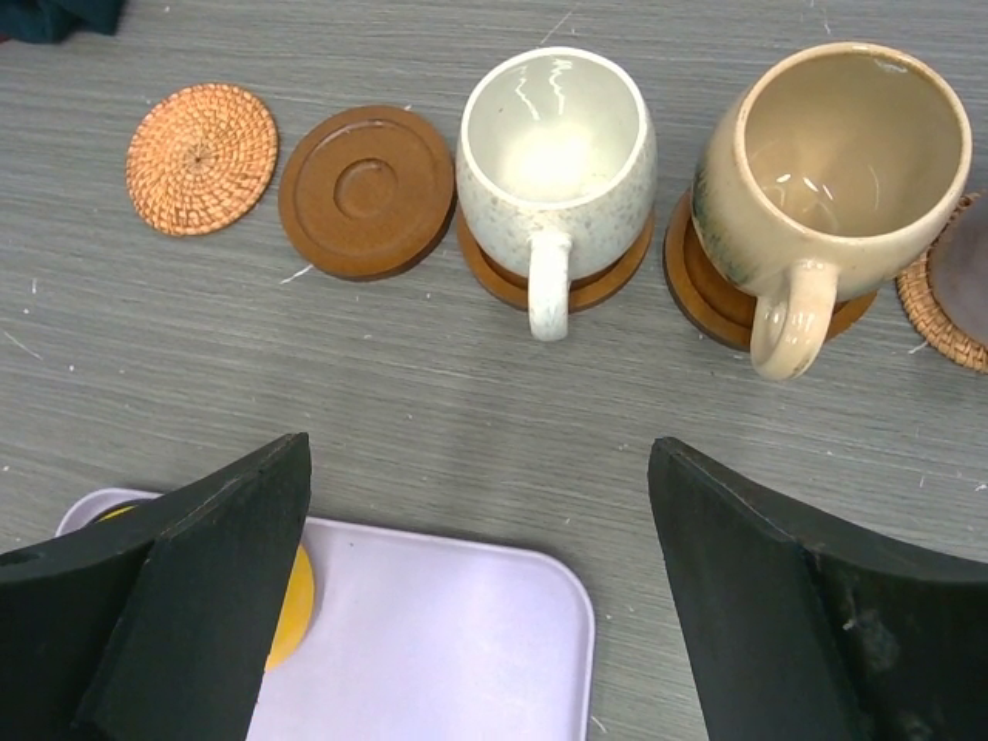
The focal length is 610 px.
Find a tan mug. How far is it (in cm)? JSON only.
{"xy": [831, 173], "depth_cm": 27.3}
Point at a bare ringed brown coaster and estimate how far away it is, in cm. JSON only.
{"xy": [368, 186], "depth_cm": 36.3}
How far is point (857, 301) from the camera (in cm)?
30.0
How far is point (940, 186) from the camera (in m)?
0.225
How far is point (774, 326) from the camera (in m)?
0.270
